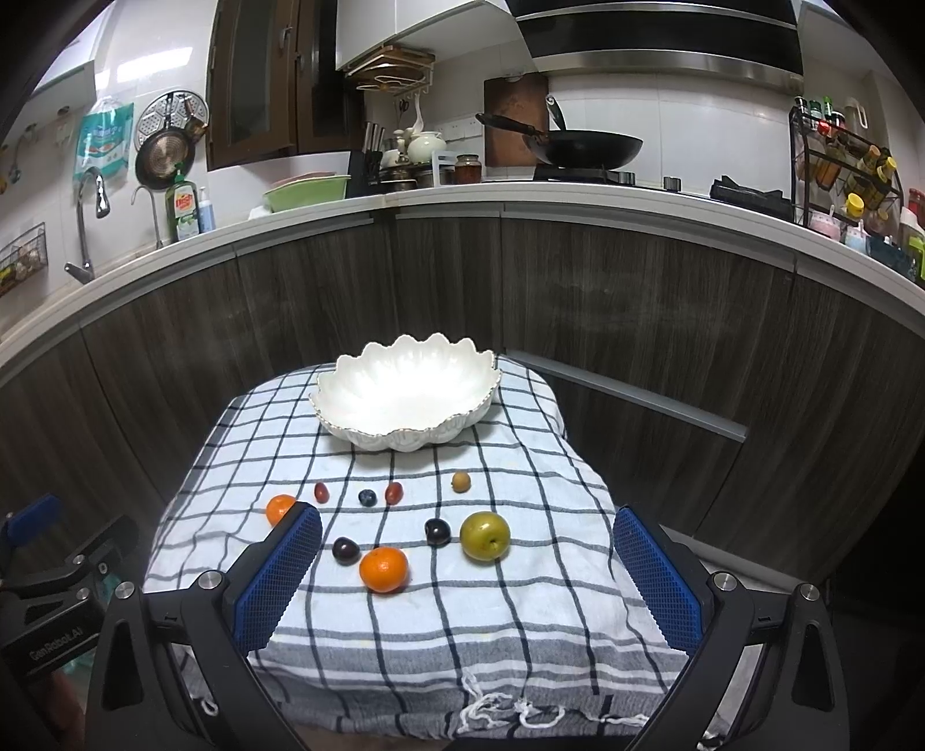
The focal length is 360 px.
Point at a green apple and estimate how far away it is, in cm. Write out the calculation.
Location: (485, 535)
Opposite edges: (459, 536), (510, 536)
Apparent size = 510 - 459 = 51 px
Actual size ≈ 4.7 cm
Depth = focal length * actual size / apparent size = 360 * 4.7 / 51 = 33.2 cm
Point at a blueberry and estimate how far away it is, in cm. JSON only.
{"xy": [366, 498], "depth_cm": 38.7}
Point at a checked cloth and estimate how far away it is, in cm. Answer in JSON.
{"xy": [520, 606], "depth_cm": 26.8}
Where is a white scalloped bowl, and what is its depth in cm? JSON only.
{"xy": [407, 393], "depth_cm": 59.1}
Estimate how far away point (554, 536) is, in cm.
32.9
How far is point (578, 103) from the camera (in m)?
0.846
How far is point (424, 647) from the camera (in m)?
0.243
